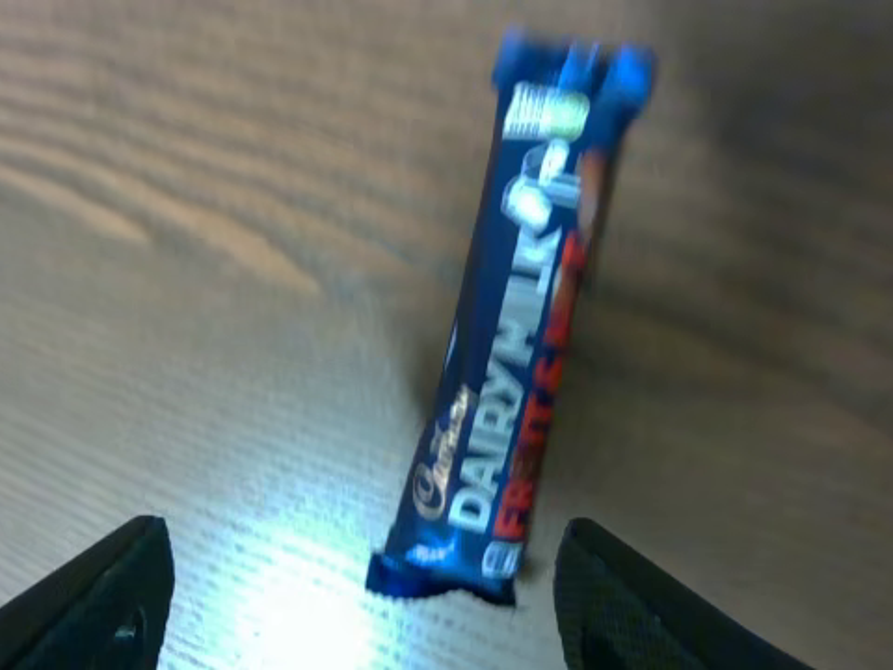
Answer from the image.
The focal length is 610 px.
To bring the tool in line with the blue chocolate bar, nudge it right.
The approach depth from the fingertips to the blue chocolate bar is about 9.2 cm.
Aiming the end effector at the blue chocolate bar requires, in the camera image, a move up.
